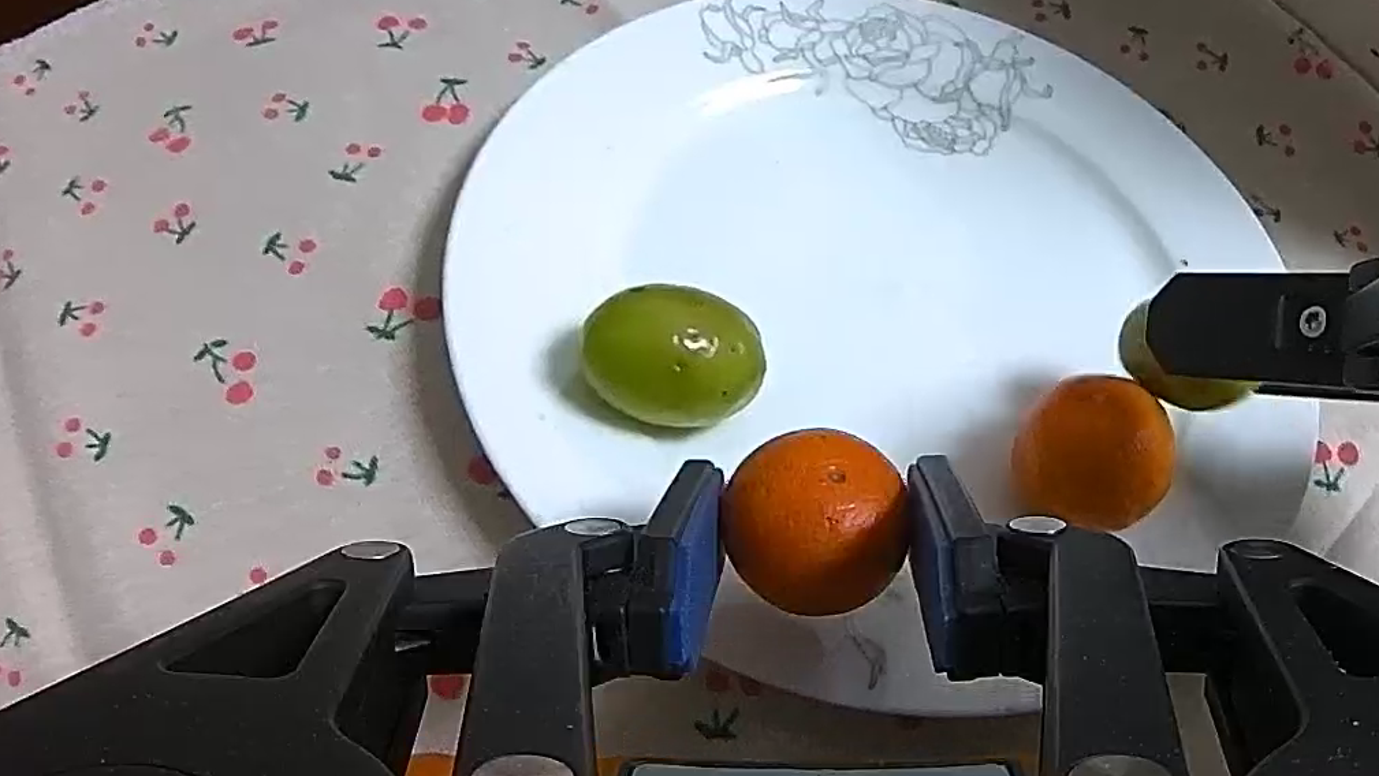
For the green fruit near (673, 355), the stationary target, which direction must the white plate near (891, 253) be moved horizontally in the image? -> left
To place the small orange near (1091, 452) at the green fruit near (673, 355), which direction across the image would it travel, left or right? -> left
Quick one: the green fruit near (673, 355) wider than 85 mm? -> no
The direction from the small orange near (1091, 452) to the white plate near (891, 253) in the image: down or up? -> up
